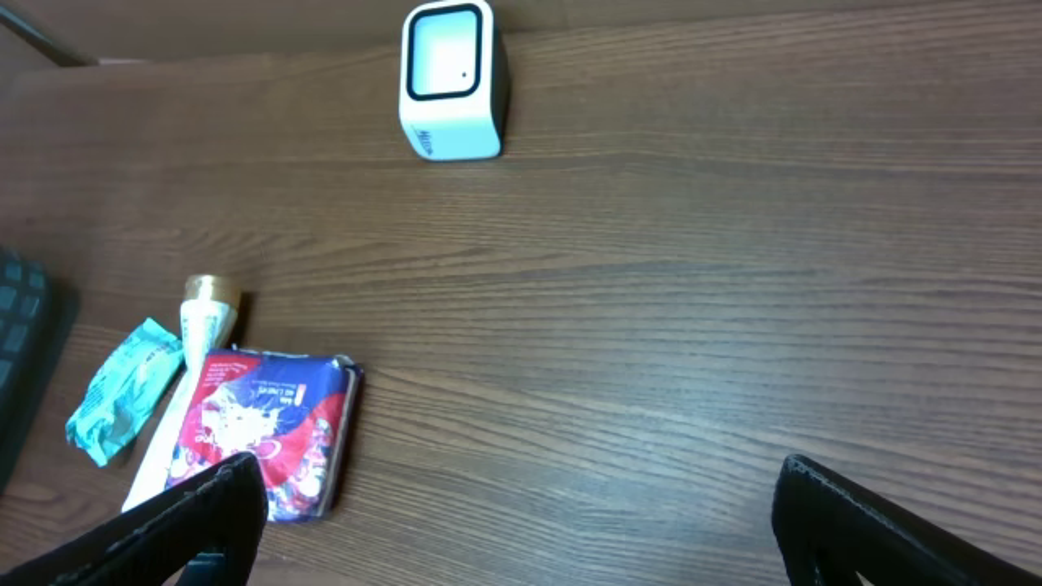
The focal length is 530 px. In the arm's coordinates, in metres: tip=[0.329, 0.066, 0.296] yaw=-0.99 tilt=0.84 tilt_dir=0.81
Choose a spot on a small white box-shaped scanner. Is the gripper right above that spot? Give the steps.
Small white box-shaped scanner: pixel (453, 95)
Where the gripper would land: (625, 496)
Gap right in the image ≈ -0.122 m
Gap up in the image ≈ 0.329 m
Image right, in the arm's axes = (cos(yaw), sin(yaw)) = (cos(-0.99), sin(-0.99)) = (0.549, -0.836)
Image up, in the arm's axes = (-sin(yaw), cos(yaw)) = (0.836, 0.549)
Move = gap right · image right + gap up · image up = -0.122 · (0.549, -0.836) + 0.329 · (0.836, 0.549) = (0.208, 0.283) m
Target = tip + move = (0.329, 0.066) + (0.208, 0.283) = (0.537, 0.349) m
Length of the move = √(0.208² + 0.283²) = 0.351 m
Lined up (within 0.02 m)? 0.351 ≥ 0.02, so no
